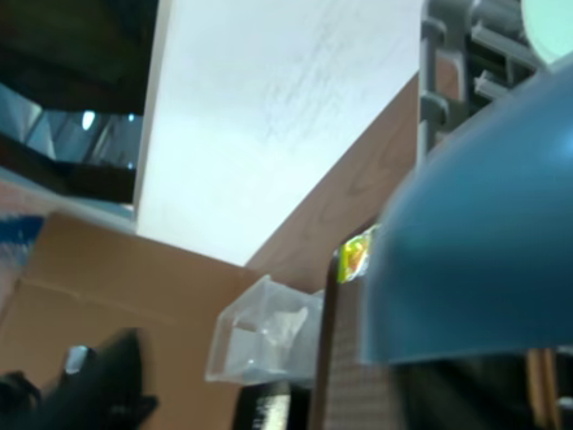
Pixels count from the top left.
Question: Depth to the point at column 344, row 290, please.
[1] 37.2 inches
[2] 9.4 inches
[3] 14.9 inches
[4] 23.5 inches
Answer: [4]

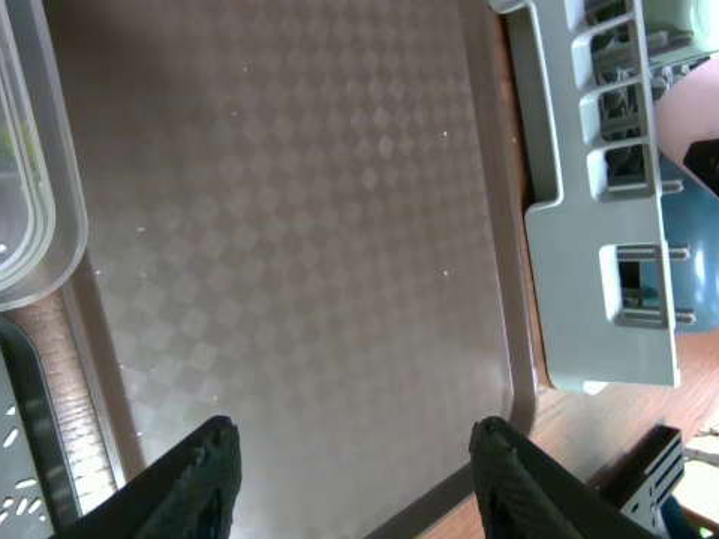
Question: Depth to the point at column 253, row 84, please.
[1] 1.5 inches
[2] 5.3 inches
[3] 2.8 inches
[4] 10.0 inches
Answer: [4]

